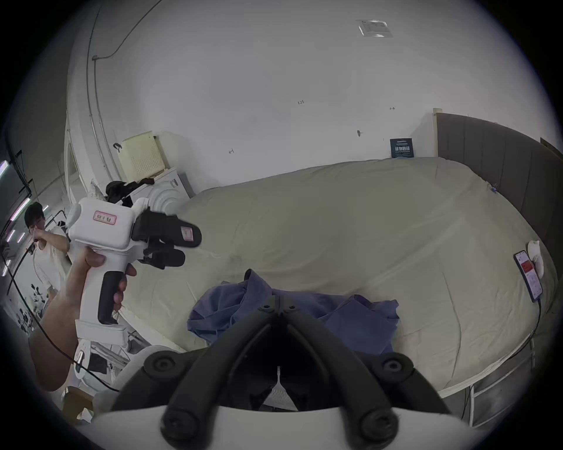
How far back from the lens is the spot at (397, 286) (inches)? A rough figure will do. Say it as you would aloud. Answer: Eleven inches.
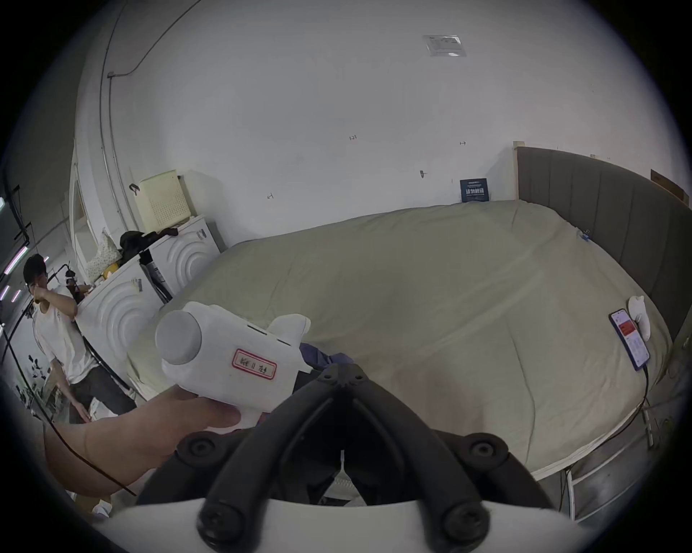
How far back from the lens is the spot at (316, 153) (inches)? A rough figure will do. Say it as you would aloud. Answer: Forty-two inches.
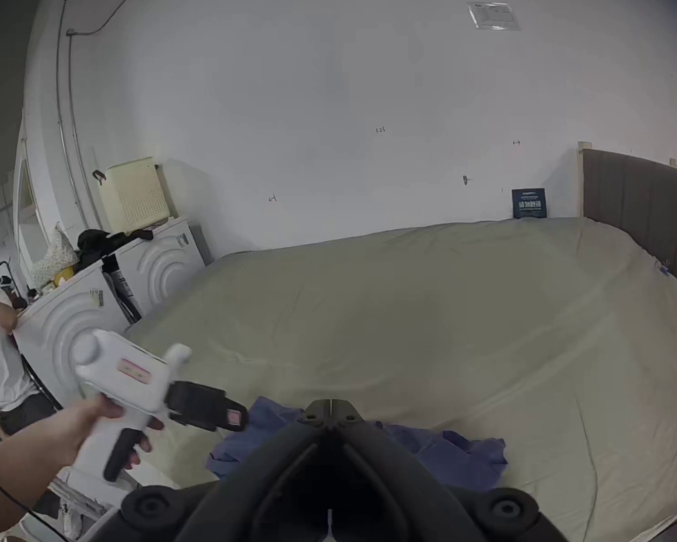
How far back from the lens is the spot at (132, 165) (inches)? A rough figure will do. Say it as you would aloud. Answer: Forty-seven inches.
